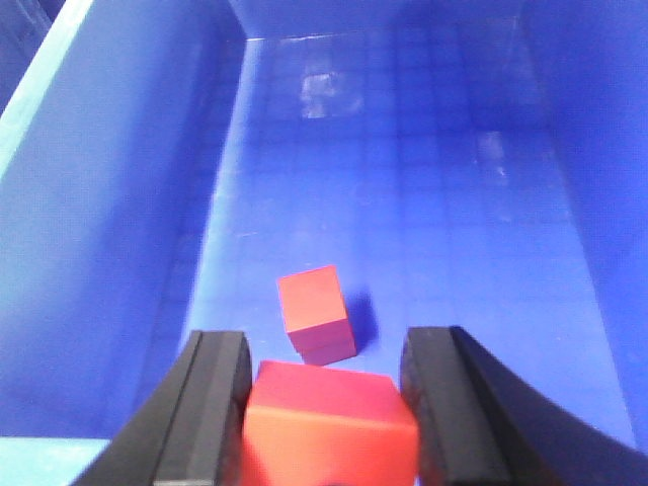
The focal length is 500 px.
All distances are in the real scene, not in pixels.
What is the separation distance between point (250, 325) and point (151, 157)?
0.147m

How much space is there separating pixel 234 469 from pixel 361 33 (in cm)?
51.2

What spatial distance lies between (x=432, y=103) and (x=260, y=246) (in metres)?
0.206

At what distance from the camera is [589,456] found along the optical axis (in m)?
0.064

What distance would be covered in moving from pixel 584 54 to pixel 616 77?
0.053m

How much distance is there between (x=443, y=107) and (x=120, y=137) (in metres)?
0.275

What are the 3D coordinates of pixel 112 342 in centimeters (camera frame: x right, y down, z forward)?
(-13.5, 7.5, 32.5)

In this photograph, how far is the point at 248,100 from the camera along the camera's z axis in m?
0.497

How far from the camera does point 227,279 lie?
1.270 feet

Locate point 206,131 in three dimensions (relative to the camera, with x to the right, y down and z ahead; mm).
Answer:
(-111, -90, 473)

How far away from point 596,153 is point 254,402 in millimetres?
329

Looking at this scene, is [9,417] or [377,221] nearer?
[9,417]

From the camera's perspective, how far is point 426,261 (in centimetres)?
36.8

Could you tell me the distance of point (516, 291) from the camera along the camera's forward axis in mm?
345

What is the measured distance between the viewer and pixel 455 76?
47.6 centimetres

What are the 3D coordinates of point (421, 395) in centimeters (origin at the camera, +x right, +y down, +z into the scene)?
(1.7, 3.0, 8.8)

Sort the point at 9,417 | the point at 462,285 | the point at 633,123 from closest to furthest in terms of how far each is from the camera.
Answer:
the point at 9,417 → the point at 633,123 → the point at 462,285

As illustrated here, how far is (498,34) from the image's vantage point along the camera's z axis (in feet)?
1.640

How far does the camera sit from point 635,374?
11.45 inches

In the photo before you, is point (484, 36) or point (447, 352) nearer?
point (447, 352)

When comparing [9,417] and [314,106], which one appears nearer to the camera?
[9,417]

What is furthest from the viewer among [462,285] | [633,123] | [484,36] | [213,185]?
[484,36]

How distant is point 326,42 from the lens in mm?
530
